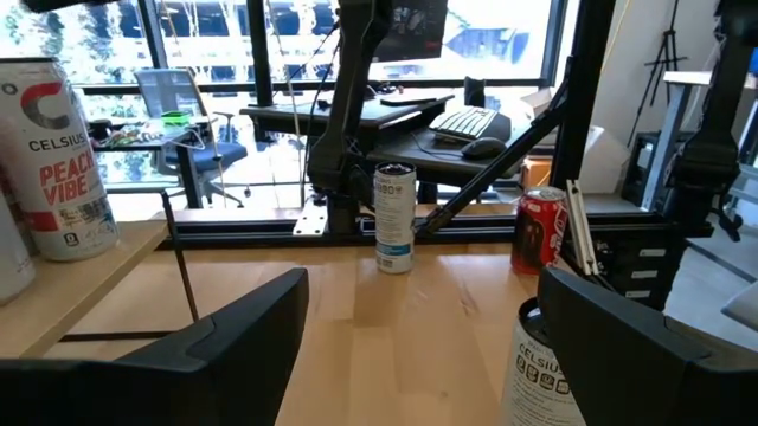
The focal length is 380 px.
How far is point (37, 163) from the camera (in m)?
0.28
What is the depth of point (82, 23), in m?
2.96
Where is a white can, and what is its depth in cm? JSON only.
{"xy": [393, 218], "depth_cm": 53.1}
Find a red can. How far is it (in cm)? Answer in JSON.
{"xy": [539, 231], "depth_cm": 52.2}
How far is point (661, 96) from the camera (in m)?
3.16
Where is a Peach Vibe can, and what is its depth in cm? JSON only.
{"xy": [53, 160], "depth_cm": 28.4}
